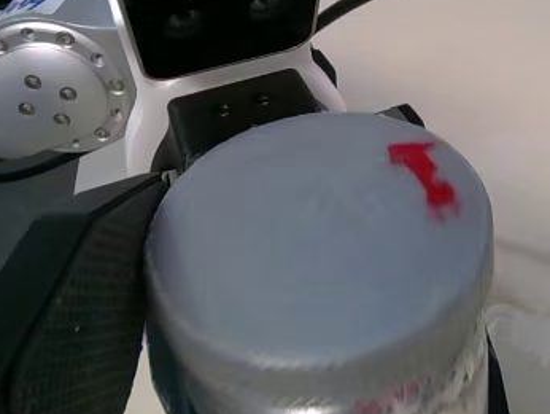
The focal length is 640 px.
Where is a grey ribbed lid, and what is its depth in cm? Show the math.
Pixel: (305, 260)
Endpoints: (148, 265), (492, 238)
Size in the image = sqrt((492 - 148)^2 + (265 - 238)^2) = 345 px
Real size ≈ 4.8 cm
Distance from the camera = focal length * real size / size in the image = 640 * 4.8 / 345 = 8.9 cm
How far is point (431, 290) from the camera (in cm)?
8.1
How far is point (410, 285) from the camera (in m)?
0.081
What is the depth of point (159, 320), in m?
0.086
